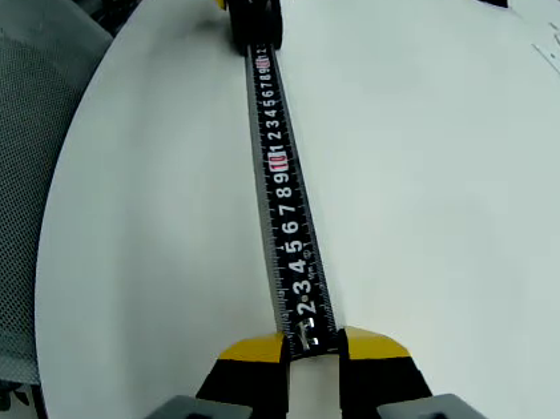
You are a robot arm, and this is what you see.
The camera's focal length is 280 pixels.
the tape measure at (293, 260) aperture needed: 2.6 cm
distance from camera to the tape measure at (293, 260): 13.2 cm
